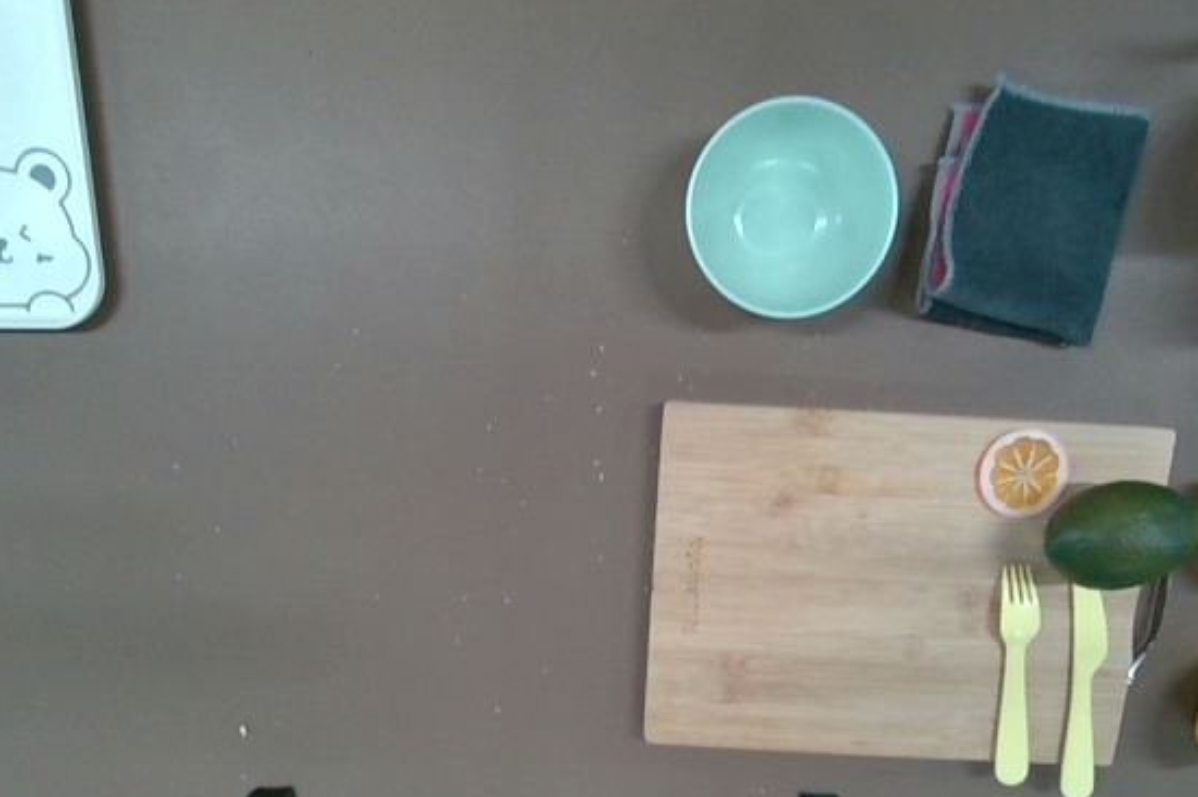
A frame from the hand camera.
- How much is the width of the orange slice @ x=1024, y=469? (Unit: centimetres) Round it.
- Approximately 6 centimetres.
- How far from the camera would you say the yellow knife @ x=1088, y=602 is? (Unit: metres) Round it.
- The depth is 0.55 metres.
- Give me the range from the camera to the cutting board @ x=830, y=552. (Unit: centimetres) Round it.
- That's 56 centimetres.
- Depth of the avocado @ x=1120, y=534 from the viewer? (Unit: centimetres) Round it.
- Depth: 49 centimetres.
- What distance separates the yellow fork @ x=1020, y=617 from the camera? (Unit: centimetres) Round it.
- It's 55 centimetres away.
